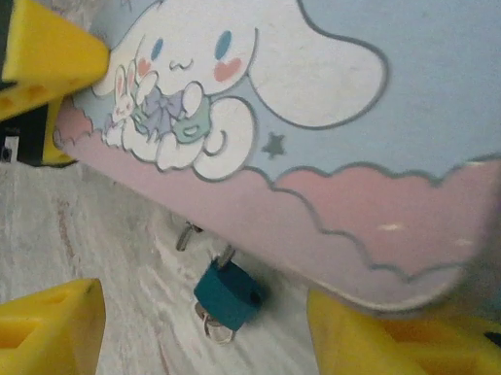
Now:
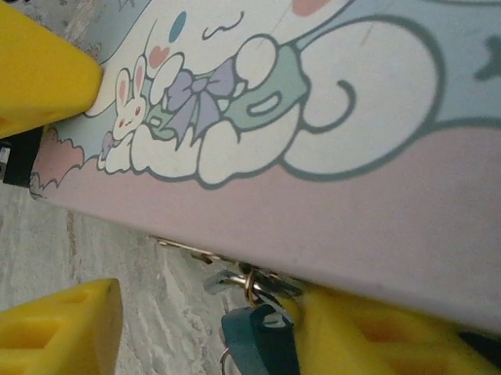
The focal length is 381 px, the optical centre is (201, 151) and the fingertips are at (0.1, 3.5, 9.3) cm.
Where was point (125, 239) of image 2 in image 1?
[118, 229]
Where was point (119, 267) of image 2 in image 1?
[116, 254]
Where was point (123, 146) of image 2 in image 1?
[117, 128]
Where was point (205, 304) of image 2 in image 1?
[194, 258]
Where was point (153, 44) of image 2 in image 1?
[141, 54]
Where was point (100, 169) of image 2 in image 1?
[103, 140]
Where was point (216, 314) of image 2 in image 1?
[204, 262]
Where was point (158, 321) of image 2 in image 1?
[158, 283]
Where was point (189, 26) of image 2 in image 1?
[163, 53]
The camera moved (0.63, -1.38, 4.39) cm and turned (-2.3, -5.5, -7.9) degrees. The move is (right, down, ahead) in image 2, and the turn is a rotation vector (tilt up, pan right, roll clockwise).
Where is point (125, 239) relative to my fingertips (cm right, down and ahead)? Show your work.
Match in image 1: (118, 229)
Lens distortion: small
Without the rotation = (118, 229) rotated by (2.3, 5.5, 7.9) degrees = (147, 203)
Shift in y = 203 - 239 = -36 px
Pixels from centre = 203 - 151 = 52 px
Depth = (focal length × move down - pixels from centre × move ahead) / shift = (381 × (-1.38) - 52 × 4.39) / (-36) = (-525.78 - 228.28) / (-36) = -754.06 / (-36) = 20.9 cm
Right of the camera = (x - centre x) × depth / focal length = (125 - 201) × 20.9 / 381 = -4.2 cm
Down from the camera = (y - centre y) × depth / focal length = (239 - 151) × 20.9 / 381 = 4.8 cm
From the fingertips = (right, down, depth) - fingertips = (-4.2, 4.8, 20.9) - (0.1, 3.5, 9.3) = (-4.3, 1.3, 11.6) cm
Between the fingers? no
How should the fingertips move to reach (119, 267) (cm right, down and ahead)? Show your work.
Match in image 1: (116, 254)
Lens distortion: small
Without the rotation = (116, 254) rotated by (2.3, 5.5, 7.9) degrees = (142, 226)
Shift in y = 226 - 267 = -41 px
Pixels from centre = 226 - 151 = 75 px
Depth = (focal length × move down - pixels from centre × move ahead) / shift = (381 × (-1.38) - 75 × 4.39) / (-41) = (-525.78 - 329.25) / (-41) = -855.03 / (-41) = 20.9 cm
Right of the camera = (x - centre x) × depth / focal length = (119 - 201) × 20.9 / 381 = -4.5 cm
Down from the camera = (y - centre y) × depth / focal length = (267 - 151) × 20.9 / 381 = 6.4 cm
From the fingertips = (right, down, depth) - fingertips = (-4.5, 6.4, 20.9) - (0.1, 3.5, 9.3) = (-4.6, 2.9, 11.6) cm
Between the fingers? no
